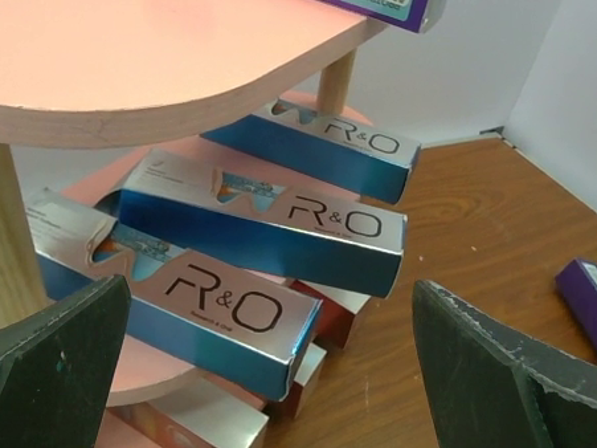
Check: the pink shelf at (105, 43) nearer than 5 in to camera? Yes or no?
No
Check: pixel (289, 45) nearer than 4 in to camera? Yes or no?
No
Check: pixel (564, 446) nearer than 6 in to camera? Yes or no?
Yes
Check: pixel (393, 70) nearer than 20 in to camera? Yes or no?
No
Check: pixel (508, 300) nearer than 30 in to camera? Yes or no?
Yes
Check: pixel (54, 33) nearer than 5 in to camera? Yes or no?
No
